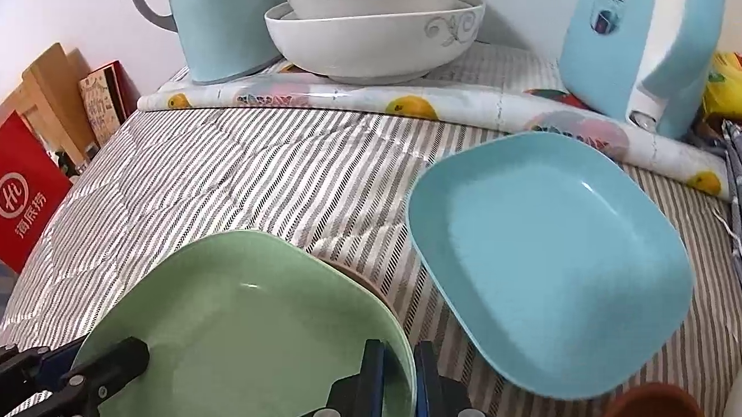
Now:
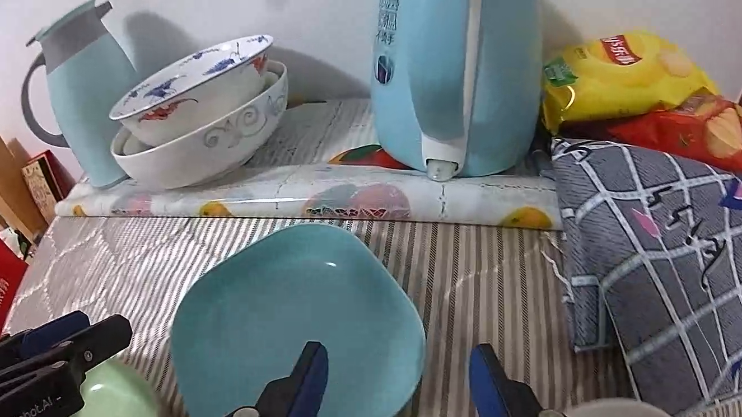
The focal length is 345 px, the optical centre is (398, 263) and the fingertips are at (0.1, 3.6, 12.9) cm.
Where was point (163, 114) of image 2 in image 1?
out of view
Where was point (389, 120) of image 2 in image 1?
[591, 69]
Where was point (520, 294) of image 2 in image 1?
[702, 243]
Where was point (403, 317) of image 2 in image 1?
[671, 247]
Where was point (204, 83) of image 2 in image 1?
out of view
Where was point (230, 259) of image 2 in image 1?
[467, 152]
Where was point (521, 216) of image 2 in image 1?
[703, 177]
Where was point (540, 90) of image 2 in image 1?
[705, 81]
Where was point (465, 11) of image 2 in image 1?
[721, 4]
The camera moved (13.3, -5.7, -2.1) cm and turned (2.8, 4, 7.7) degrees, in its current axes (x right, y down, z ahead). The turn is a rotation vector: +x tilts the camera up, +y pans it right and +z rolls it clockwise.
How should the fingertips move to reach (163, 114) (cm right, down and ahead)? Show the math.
Match in image 1: out of view, so can't triangulate
Estimated depth ≈ 20.8 cm
Right of the camera ≈ -18.7 cm
Down from the camera ≈ -11.9 cm
From the fingertips = (right, down, depth) - fingertips = (-18.7, -11.9, 20.8) - (0.1, 3.6, 12.9) = (-18.8, -15.5, 7.9) cm
If I closed now, would that point be between the fingertips? no
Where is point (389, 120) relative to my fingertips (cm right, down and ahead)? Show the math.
Match in image 1: (591, 69)
Lens distortion: too large to triangulate
Estimated depth ≈ 25.5 cm
Right of the camera ≈ -0.8 cm
Down from the camera ≈ -11.3 cm
From the fingertips = (right, down, depth) - fingertips = (-0.8, -11.3, 25.5) - (0.1, 3.6, 12.9) = (-0.9, -14.9, 12.6) cm
If I closed now, would that point be between the fingertips? no
